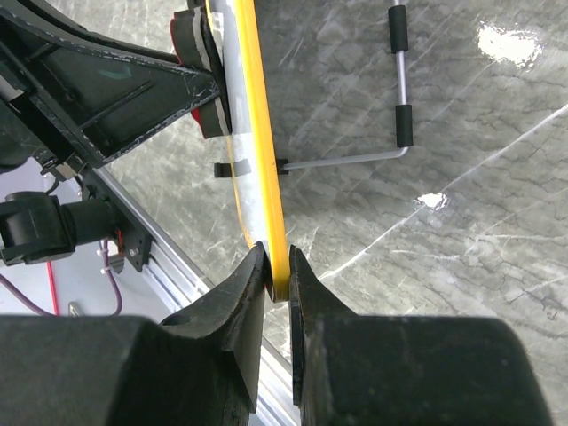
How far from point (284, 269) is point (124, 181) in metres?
0.45

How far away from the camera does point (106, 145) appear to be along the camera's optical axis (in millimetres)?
197

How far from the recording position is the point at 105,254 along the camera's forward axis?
1.868 ft

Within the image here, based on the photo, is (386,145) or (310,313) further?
(386,145)

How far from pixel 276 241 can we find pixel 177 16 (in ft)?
0.50

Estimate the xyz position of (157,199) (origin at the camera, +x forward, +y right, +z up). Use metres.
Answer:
(0.448, -0.172, 0.016)

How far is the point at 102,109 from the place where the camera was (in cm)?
19.1

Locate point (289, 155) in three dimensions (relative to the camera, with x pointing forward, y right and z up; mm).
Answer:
(294, -1, 47)

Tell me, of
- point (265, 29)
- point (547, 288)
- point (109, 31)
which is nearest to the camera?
point (547, 288)

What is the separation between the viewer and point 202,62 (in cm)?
19.3

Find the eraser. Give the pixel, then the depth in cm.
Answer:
(209, 120), 21.4 cm

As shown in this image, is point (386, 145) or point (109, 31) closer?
point (386, 145)

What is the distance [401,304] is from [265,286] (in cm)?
15.5

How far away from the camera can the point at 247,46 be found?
0.10 metres

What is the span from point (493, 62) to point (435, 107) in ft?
0.12

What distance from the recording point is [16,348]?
33 mm

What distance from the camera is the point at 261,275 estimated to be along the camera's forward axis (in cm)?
11.9

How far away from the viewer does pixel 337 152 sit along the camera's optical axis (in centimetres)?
26.4
